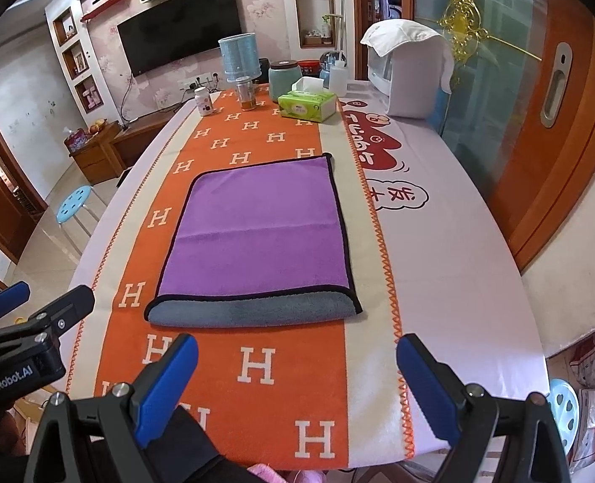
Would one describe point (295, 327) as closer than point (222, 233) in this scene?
Yes

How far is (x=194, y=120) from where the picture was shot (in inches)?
30.12

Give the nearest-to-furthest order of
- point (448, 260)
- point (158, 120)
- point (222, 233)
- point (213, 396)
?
point (213, 396) < point (448, 260) < point (222, 233) < point (158, 120)

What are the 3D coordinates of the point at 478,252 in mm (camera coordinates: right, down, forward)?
(302, 12, 354)

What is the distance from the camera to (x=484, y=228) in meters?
0.39

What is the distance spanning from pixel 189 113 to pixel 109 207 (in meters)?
0.50

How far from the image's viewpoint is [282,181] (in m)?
0.48

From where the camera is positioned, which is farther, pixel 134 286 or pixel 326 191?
pixel 326 191

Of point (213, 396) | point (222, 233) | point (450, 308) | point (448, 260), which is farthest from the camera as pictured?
point (222, 233)

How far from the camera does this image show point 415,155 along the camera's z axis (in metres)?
0.53

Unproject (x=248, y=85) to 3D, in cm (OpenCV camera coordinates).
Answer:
(-15.1, -48.8, 68.3)

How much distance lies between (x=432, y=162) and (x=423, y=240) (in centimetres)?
24.9

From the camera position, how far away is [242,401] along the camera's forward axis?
0.25 meters

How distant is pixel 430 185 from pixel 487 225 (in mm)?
139

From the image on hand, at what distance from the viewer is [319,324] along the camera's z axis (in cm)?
30.8

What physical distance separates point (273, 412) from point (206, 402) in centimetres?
8.4

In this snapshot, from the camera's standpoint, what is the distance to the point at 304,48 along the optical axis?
1.67m

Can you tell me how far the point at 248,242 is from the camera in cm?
39.6

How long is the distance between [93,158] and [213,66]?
1.45 m

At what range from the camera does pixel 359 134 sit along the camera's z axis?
1.941 feet

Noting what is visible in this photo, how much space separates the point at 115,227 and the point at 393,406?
0.61m

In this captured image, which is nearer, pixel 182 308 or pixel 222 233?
pixel 182 308

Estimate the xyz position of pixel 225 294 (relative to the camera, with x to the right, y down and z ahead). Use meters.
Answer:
(-0.100, 0.072, 0.341)
